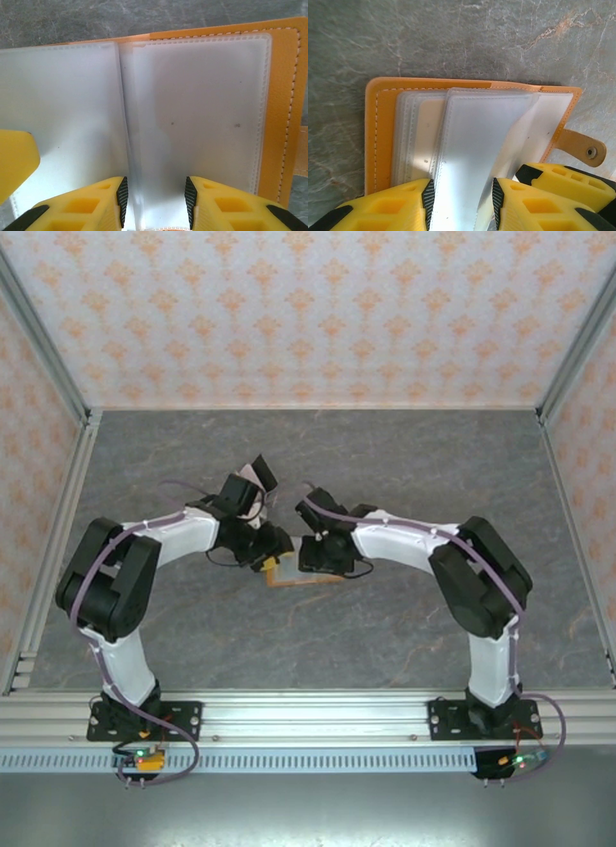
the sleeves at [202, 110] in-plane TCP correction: 0.019 m to the right, 0.039 m up.
